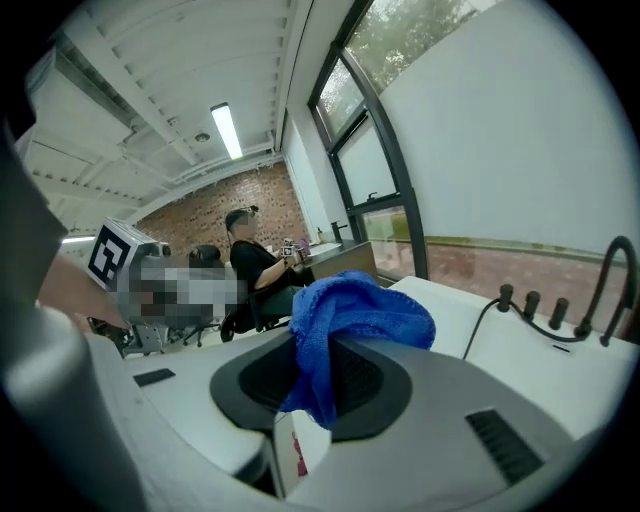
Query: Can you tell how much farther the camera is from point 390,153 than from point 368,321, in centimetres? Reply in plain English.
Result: Roughly 76 centimeters.
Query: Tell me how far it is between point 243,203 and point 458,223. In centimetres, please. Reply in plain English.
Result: Around 269 centimeters.
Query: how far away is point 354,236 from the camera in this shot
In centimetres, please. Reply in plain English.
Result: I'd estimate 170 centimeters.
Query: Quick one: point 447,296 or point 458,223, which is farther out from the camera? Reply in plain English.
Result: Point 458,223 lies farther out.
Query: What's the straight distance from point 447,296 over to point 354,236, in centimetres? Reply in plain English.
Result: Estimated: 130 centimeters.
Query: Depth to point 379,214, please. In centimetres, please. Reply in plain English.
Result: 134 centimeters, roughly.
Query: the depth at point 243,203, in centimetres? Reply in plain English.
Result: The depth is 225 centimeters.
